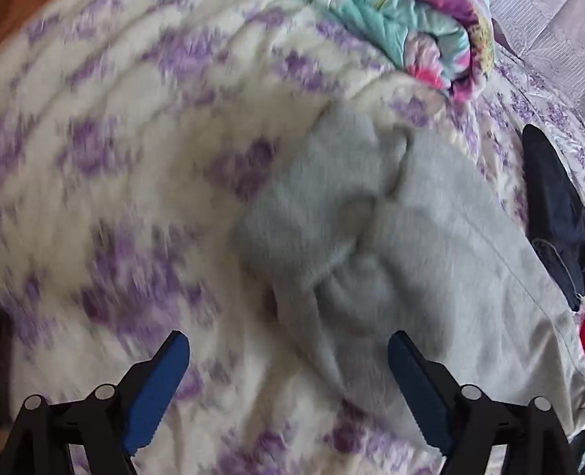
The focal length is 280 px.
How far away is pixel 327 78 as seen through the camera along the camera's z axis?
0.193m

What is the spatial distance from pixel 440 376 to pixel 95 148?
0.639 feet

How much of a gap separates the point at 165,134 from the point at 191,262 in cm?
7.7

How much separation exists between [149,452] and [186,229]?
125mm

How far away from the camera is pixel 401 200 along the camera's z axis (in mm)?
128

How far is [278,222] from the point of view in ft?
0.411

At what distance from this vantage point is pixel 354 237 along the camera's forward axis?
0.408 feet

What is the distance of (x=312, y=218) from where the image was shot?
0.414 ft

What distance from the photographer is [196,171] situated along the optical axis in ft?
0.487

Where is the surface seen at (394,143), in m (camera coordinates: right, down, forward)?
(0.054, -0.051, 0.138)

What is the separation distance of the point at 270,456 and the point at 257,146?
18.2 centimetres

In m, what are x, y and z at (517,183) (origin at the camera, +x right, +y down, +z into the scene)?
(0.314, -0.083, 0.294)

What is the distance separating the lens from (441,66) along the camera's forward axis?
0.215 metres

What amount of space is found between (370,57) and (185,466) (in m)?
0.341

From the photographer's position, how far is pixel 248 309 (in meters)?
0.141

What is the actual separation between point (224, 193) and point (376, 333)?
0.354ft

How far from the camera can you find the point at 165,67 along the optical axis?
0.493 feet

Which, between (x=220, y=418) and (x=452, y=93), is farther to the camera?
(x=452, y=93)

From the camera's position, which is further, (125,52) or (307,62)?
(307,62)

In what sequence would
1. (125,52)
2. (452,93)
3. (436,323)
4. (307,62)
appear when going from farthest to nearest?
(452,93)
(307,62)
(125,52)
(436,323)

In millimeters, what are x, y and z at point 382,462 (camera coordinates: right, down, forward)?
(64, 153, 139)

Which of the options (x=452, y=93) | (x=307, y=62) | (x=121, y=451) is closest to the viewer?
(x=121, y=451)

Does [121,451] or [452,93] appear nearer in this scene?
[121,451]
